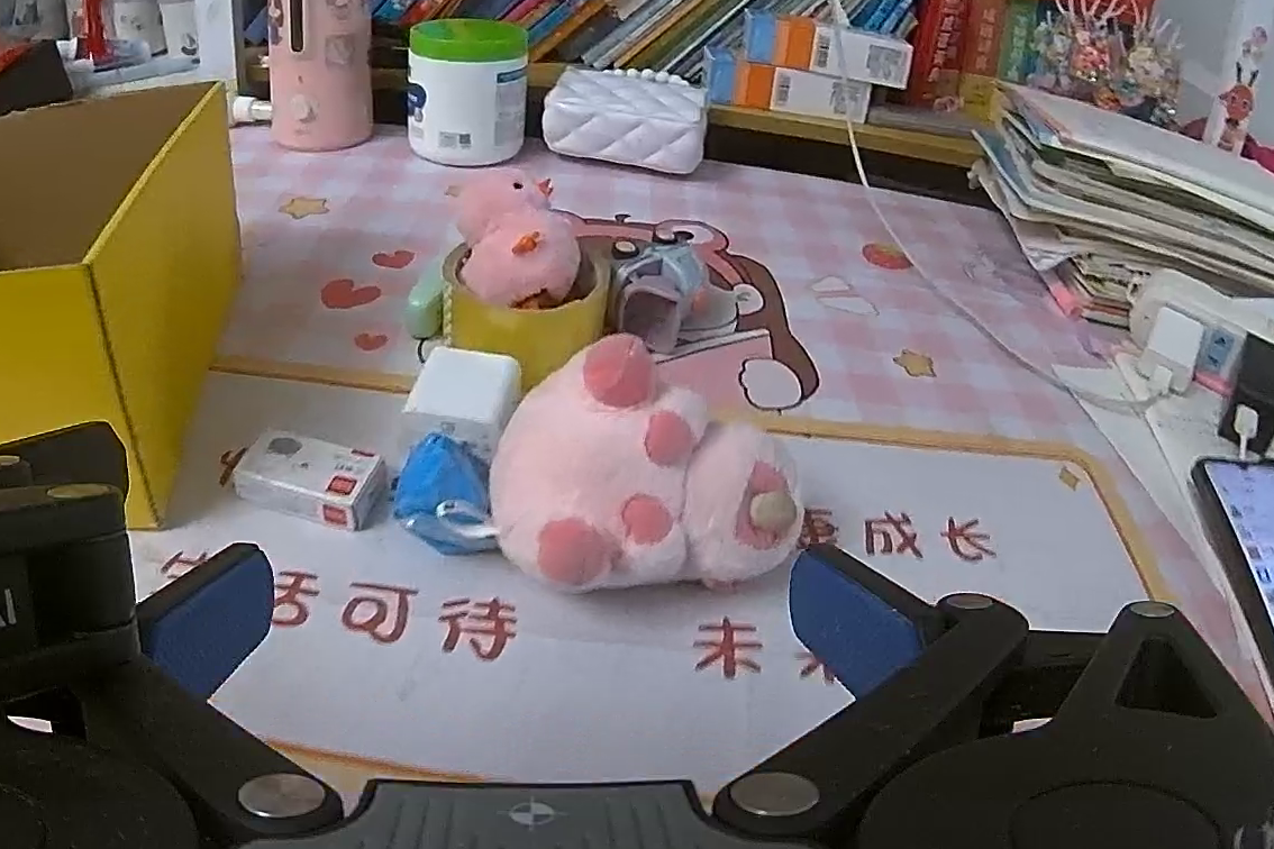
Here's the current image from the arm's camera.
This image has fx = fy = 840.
Q1. What would you say the width of the pink plush toy at (x=615, y=485) is?
A1. 9.9 cm

Q2. Find the real distance, not the image one, between the white cube charger at (x=465, y=393) and the pink plush toy at (x=615, y=485).
A2. 10.7 cm

Q3. Which one's further back, the pink plush toy at (x=615, y=485) or the white cube charger at (x=465, y=393)?
A3. The white cube charger

